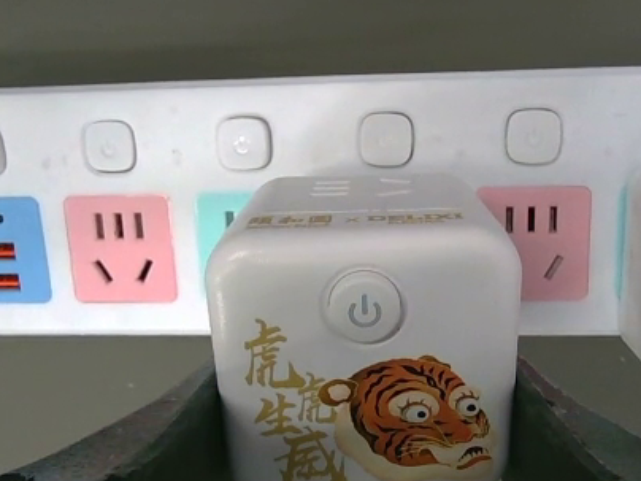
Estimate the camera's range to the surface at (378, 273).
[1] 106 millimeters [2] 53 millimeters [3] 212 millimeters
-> 1
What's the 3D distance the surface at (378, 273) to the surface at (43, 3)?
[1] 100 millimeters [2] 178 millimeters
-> 2
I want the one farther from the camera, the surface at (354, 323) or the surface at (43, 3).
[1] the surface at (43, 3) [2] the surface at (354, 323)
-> 1
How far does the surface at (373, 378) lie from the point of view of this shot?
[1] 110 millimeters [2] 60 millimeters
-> 1
